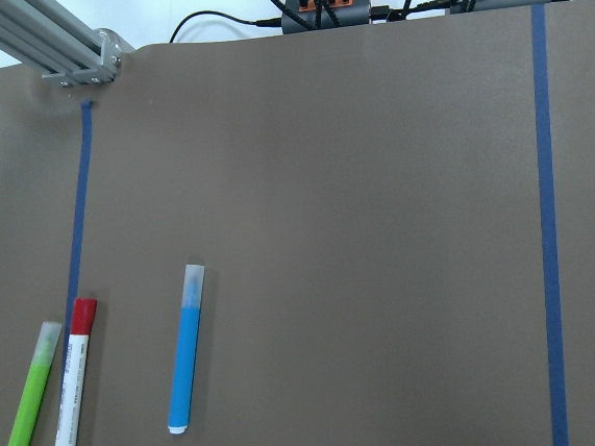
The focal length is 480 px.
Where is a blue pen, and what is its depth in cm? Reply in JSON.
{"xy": [189, 327], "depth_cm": 38.9}
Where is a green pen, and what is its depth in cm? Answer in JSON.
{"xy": [40, 366], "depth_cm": 41.6}
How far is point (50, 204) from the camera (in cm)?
45.0
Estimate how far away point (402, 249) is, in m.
0.373
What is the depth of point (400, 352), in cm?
36.1
